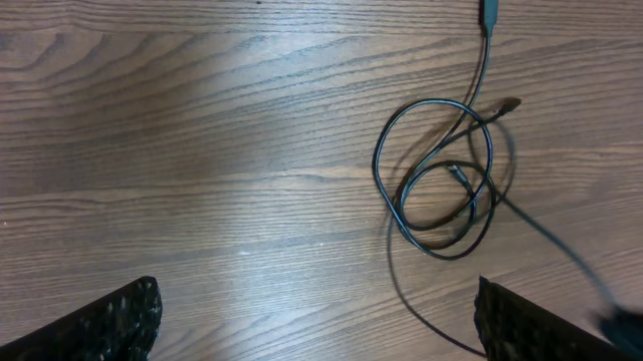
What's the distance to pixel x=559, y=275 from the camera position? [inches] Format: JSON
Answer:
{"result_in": 17.9}
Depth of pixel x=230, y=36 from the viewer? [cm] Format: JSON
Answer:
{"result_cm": 26.5}
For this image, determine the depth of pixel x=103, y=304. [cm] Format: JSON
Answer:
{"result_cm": 7.3}
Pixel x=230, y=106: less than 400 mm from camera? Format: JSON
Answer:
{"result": true}
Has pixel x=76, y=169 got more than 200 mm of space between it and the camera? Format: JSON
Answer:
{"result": true}
